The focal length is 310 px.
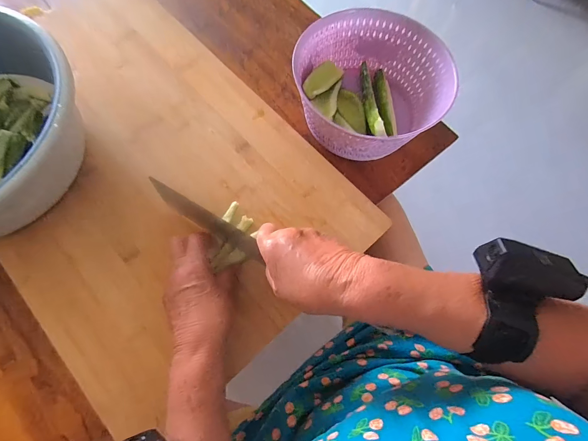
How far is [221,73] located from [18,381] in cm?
47.6

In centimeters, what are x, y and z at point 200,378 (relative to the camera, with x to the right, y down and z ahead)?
(-8.4, 14.1, 27.0)

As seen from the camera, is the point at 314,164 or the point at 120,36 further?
the point at 120,36

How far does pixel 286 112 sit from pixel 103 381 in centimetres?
42.6

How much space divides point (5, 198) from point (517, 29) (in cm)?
197.9

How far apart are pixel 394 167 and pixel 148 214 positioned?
0.351 metres

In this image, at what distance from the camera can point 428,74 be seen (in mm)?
454

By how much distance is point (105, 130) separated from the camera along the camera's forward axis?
42.9 cm

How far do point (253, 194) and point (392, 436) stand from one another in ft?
0.980

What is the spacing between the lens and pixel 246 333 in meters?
0.356

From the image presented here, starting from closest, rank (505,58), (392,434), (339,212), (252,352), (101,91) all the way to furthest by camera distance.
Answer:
(392,434)
(252,352)
(339,212)
(101,91)
(505,58)

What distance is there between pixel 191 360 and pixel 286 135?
312mm

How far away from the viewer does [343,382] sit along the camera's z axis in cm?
36.9

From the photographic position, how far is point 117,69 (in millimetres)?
468

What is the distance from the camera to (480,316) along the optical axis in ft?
0.777

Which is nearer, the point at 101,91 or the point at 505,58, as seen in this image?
the point at 101,91

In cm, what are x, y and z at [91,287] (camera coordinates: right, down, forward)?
(-23.9, 7.9, 35.8)

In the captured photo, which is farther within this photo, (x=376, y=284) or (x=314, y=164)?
(x=314, y=164)

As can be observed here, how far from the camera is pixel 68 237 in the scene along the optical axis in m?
0.377

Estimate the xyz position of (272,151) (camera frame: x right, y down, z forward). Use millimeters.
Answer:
(-30, -97, 433)

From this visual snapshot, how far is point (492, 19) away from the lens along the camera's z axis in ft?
4.964

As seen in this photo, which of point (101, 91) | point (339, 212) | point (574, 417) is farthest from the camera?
point (101, 91)

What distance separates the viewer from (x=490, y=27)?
1548 mm
